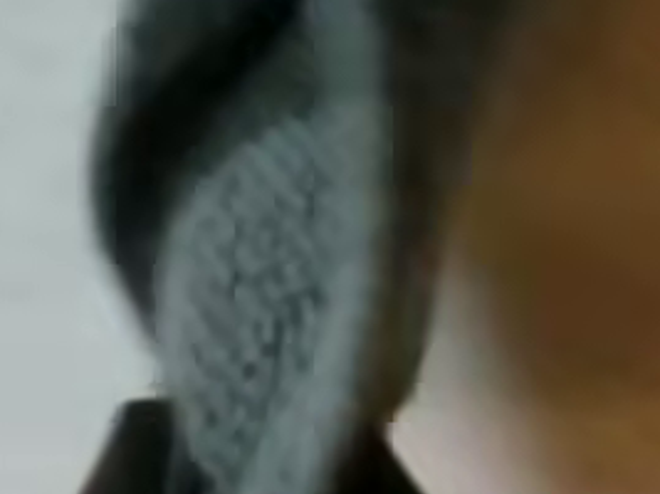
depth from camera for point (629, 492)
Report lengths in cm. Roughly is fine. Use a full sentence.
Relative to the camera, point (629, 492) sits at a depth of 22 cm.

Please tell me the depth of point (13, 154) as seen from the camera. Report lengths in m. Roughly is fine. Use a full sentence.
From where the picture was taken, point (13, 154) is about 0.25 m away.

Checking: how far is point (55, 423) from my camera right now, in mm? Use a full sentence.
The distance between the lens and point (55, 423) is 244 mm.

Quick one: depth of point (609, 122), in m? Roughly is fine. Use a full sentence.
From the lens, point (609, 122) is about 0.22 m away.

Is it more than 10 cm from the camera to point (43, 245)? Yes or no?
Yes

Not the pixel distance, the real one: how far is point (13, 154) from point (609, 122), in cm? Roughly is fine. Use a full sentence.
The estimated distance from point (609, 122) to point (13, 154) is 10 cm.

